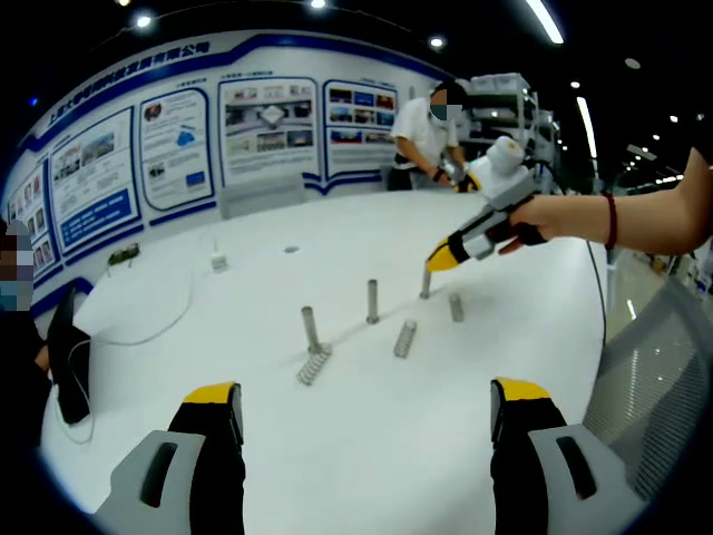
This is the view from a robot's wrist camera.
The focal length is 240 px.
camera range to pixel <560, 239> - 62 cm
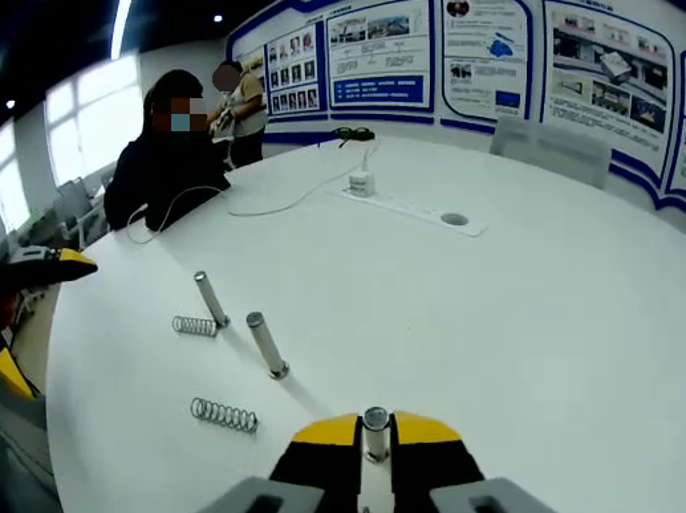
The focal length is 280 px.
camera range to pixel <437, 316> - 23 cm
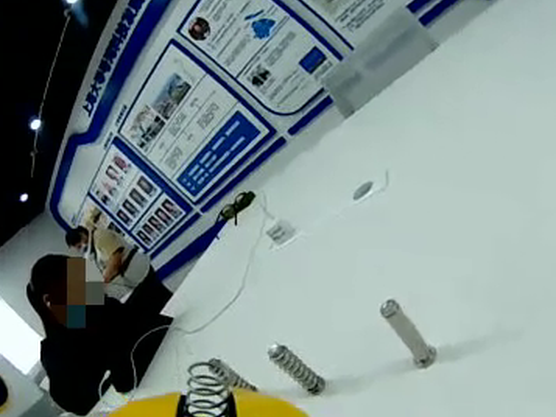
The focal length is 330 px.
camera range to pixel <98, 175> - 329 cm
